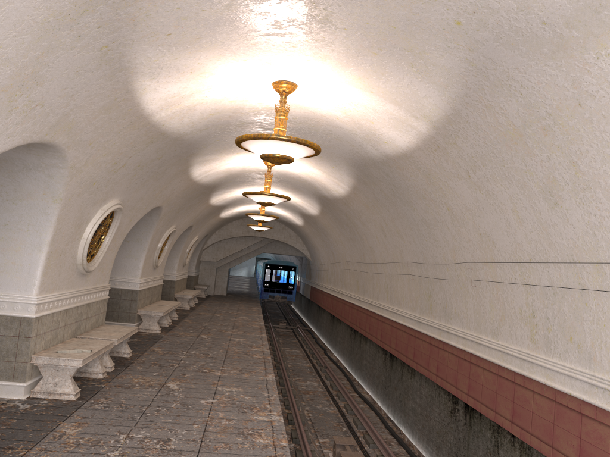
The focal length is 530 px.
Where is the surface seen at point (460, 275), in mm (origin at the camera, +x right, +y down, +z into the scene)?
(2178, 654, 7385)

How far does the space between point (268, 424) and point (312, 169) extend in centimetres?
583

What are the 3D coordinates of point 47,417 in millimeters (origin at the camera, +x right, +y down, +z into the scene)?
(-2805, 2059, 5752)

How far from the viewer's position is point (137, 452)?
5009 mm

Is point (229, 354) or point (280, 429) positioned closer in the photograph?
point (280, 429)

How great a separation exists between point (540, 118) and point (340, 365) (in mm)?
13182

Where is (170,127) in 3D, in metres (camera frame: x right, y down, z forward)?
(-1.80, -1.35, 7.05)

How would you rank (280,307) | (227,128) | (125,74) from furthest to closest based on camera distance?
(280,307), (227,128), (125,74)

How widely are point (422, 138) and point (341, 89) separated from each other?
3.63 ft

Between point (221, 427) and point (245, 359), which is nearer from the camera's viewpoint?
point (221, 427)

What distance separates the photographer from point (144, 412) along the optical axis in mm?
6257

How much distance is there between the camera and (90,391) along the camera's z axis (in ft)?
22.7

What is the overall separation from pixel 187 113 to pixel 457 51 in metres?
3.76

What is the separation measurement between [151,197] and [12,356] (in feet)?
13.6

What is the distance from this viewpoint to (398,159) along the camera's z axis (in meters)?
7.25

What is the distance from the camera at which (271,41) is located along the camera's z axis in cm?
502

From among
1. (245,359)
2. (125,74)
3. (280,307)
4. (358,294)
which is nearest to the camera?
(125,74)

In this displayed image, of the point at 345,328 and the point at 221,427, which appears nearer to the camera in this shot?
the point at 221,427

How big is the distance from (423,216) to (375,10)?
4.33m

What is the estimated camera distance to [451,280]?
25.4 ft

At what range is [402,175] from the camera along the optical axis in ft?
25.1

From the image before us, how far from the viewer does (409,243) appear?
30.5 feet

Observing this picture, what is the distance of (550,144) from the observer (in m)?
4.29
